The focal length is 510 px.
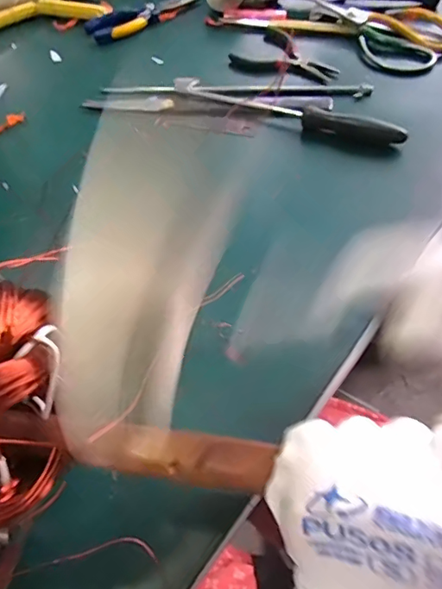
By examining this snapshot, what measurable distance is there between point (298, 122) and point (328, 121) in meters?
0.031

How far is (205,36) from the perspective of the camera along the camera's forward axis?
639 mm

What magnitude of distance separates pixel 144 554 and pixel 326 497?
0.154 m

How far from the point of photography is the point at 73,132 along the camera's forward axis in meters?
0.563

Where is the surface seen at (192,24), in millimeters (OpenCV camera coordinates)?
(-37, -349, 659)

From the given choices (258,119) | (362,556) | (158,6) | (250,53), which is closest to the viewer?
(362,556)

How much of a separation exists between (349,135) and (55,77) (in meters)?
0.364

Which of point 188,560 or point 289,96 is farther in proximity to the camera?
point 289,96

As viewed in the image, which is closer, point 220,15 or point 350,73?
point 350,73

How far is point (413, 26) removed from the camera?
59.3 cm

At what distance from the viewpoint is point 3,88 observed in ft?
2.023

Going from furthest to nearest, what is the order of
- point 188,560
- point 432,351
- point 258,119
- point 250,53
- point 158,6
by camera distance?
point 158,6 → point 250,53 → point 258,119 → point 188,560 → point 432,351

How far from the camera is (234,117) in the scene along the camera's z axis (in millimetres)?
545

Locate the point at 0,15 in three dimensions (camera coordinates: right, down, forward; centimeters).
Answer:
(-29.9, -37.9, 68.8)

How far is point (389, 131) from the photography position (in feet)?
1.625

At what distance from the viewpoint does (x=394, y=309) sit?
0.271 meters

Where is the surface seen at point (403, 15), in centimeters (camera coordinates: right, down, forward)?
(21.1, -32.4, 59.5)

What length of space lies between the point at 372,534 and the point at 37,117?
1.826 ft

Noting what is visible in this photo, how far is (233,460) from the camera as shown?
0.249 metres

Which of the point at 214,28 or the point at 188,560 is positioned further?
the point at 214,28

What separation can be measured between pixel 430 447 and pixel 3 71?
65.5 centimetres

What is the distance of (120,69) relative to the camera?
0.612m

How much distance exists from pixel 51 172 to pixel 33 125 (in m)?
0.090
